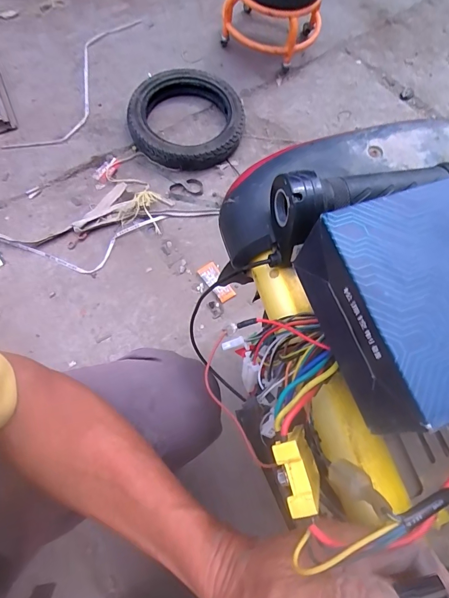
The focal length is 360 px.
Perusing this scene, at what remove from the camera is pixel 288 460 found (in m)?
0.19

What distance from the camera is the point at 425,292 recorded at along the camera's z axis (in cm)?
16.5

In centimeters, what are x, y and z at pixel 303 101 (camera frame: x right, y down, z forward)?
(26.2, -65.6, 119.2)

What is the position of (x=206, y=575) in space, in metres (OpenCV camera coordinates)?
(-0.012, 0.181, 0.235)

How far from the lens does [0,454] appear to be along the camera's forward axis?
392 mm

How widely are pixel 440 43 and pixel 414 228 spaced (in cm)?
155.7

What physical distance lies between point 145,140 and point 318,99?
619mm

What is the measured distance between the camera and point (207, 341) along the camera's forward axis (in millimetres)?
855

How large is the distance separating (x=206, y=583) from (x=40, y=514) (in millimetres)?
267

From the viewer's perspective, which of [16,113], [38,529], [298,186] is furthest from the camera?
[16,113]

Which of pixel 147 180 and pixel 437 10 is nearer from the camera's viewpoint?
pixel 147 180

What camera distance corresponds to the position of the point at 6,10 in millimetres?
1026

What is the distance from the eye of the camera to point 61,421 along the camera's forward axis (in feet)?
0.98

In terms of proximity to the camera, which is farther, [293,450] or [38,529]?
[38,529]

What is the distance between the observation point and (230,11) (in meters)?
1.13

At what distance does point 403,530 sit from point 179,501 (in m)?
0.15

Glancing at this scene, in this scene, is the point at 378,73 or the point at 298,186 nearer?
the point at 298,186

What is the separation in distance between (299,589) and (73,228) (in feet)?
3.00

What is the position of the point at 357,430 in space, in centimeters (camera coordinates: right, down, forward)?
(9.2, 9.0, 24.7)

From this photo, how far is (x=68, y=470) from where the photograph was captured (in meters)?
0.28

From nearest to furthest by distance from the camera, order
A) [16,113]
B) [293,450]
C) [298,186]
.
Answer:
1. [293,450]
2. [298,186]
3. [16,113]

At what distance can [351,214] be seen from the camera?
0.18 m

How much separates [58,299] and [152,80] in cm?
70.5
